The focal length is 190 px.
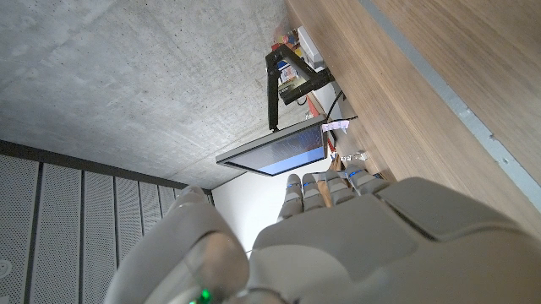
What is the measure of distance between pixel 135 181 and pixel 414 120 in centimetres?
190.8

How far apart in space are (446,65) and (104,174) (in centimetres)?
185.5

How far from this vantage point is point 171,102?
116.2 cm

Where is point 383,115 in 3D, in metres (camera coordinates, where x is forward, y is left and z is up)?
(0.373, -0.223, 0.085)

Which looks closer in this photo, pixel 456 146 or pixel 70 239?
pixel 456 146

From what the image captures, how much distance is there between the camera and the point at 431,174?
0.305 metres

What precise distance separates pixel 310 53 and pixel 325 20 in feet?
0.712

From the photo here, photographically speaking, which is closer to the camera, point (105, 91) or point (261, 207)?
point (105, 91)

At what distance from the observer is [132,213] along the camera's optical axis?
145.9 centimetres

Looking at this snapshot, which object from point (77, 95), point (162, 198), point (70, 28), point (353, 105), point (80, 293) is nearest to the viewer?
point (353, 105)

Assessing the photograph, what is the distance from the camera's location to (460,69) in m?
0.189

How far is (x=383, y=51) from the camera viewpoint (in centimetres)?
29.1

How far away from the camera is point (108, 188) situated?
136.6 cm

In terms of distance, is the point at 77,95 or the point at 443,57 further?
the point at 77,95

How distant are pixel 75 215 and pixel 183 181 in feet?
3.369

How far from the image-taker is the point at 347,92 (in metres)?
0.505

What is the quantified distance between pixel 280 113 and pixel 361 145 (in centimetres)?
116.2

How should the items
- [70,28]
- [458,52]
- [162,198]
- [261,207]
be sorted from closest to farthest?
[458,52]
[70,28]
[162,198]
[261,207]

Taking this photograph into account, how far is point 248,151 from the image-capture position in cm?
59.7

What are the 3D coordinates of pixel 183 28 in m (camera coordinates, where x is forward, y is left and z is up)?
(0.842, 0.393, 0.551)

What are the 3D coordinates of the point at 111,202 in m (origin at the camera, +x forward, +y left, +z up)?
(1.344, 1.150, -0.269)

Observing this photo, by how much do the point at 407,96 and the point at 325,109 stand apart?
76.0 cm

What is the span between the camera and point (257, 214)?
2.315 metres
